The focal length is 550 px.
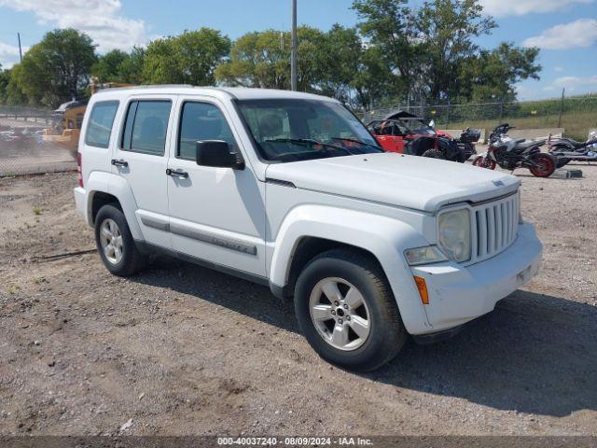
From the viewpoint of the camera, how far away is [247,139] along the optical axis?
4.29m

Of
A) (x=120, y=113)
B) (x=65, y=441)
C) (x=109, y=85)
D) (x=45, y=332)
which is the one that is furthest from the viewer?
(x=109, y=85)

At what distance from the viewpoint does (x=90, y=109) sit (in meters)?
6.12

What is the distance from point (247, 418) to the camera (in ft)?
10.9

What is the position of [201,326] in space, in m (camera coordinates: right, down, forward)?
(-0.83, 0.87, 4.64)

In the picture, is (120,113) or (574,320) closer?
(574,320)

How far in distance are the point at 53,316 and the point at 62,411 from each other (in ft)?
5.44

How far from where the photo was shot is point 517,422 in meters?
3.22

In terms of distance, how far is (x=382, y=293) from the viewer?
3.48 metres

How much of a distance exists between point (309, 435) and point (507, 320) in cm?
229

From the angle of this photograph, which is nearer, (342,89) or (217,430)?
(217,430)

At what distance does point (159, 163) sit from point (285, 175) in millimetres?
1534

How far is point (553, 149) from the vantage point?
50.3 ft

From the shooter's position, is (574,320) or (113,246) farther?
(113,246)

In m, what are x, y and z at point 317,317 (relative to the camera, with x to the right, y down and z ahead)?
(0.14, 0.67, 3.88)

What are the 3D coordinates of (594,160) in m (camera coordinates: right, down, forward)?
(8.16, -1.76, 15.08)

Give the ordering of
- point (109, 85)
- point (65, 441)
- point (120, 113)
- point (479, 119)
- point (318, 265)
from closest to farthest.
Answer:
point (65, 441)
point (318, 265)
point (120, 113)
point (109, 85)
point (479, 119)

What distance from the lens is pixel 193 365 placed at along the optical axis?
3.98 metres

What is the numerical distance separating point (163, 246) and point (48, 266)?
2.07 meters

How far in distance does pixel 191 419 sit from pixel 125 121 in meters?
3.29

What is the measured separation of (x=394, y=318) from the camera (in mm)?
3500

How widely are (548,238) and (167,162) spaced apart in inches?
201

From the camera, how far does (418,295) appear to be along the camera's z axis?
10.9 ft
